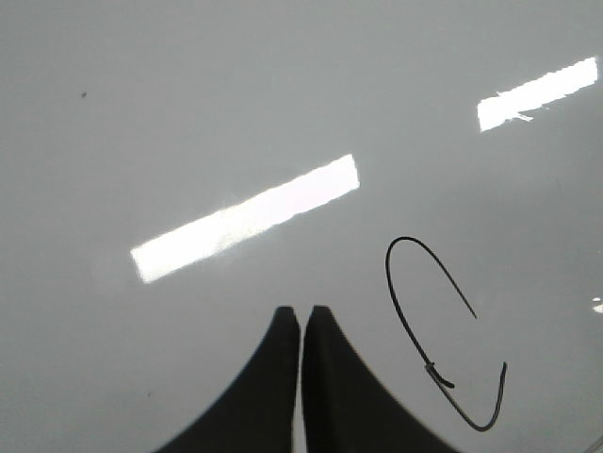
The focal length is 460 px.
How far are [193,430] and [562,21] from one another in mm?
452

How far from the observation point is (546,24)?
394 mm

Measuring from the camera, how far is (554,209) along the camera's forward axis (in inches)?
12.08

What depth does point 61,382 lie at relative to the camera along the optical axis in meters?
0.21

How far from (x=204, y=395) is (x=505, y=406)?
151 millimetres

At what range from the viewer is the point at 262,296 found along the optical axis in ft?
0.80

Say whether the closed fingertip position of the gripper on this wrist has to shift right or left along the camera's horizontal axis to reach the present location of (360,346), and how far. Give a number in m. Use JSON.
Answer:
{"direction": "right", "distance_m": 0.031}

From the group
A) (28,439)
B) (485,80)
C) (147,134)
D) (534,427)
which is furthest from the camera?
(485,80)

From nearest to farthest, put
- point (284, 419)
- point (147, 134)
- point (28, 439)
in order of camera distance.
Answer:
point (284, 419)
point (28, 439)
point (147, 134)

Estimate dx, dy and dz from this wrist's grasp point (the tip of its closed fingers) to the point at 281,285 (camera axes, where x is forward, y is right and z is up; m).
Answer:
(0.131, -0.011, -0.008)

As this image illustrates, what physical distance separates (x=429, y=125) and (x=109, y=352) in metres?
0.24

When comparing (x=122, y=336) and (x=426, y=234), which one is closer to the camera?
(x=122, y=336)

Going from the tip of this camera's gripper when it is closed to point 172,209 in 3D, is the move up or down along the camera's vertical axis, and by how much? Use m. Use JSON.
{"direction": "up", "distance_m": 0.032}

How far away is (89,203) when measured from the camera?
0.817ft

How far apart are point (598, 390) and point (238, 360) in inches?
7.67

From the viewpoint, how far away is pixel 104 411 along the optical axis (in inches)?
8.13

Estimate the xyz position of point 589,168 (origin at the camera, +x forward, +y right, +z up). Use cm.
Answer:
(32.8, 20.1, 2.7)

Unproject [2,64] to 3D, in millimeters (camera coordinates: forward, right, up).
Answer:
(278, -178, 85)

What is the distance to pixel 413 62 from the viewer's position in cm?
34.1

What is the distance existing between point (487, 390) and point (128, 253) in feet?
0.65

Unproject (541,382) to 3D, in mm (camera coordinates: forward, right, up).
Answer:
(249, 127, -93)

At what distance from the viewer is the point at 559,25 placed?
0.40 m

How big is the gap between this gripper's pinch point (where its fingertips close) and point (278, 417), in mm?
48

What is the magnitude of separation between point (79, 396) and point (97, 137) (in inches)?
5.45

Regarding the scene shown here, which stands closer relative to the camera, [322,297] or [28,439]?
[28,439]

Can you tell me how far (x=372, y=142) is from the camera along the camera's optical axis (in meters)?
0.30
